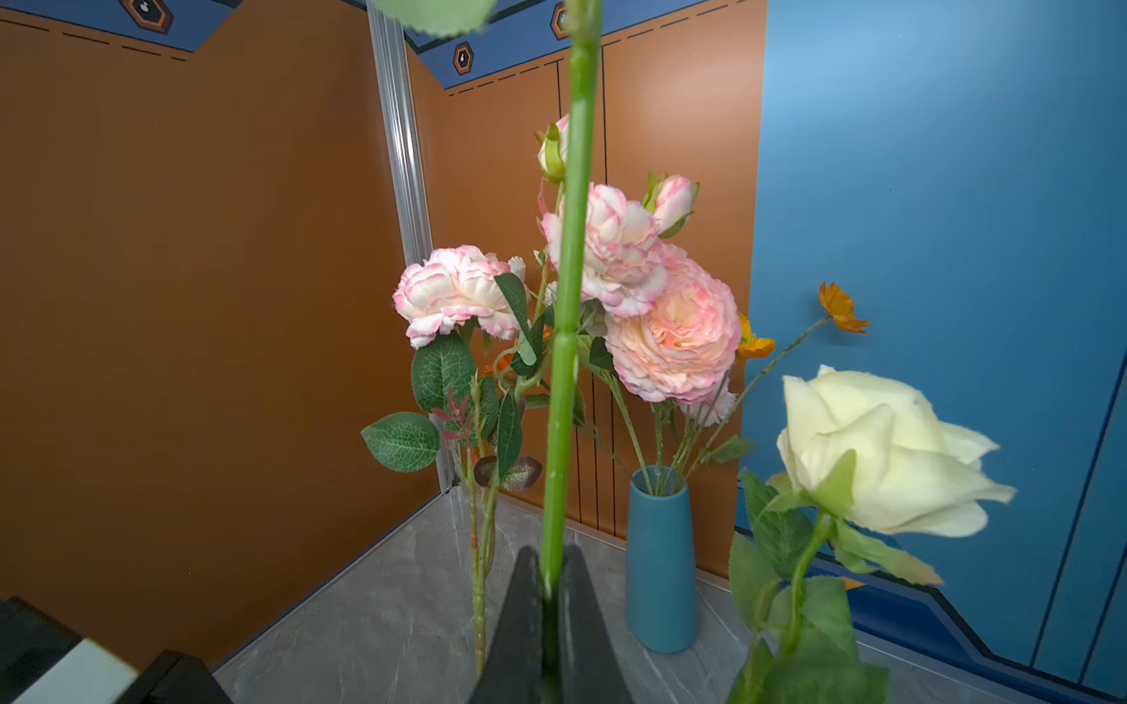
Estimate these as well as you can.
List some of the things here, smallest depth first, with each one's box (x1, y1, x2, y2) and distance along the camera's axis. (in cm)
white rose: [778, 366, 1015, 537], 14.7 cm
pink flower: [540, 184, 666, 317], 18.4 cm
pink flower: [606, 243, 741, 404], 20.4 cm
pink flower: [653, 175, 696, 233], 20.6 cm
pink flower: [393, 245, 519, 349], 20.8 cm
orange flower: [819, 283, 870, 334], 41.4 cm
pink flower: [679, 389, 737, 427], 47.2 cm
blue vase: [626, 470, 699, 654], 50.5 cm

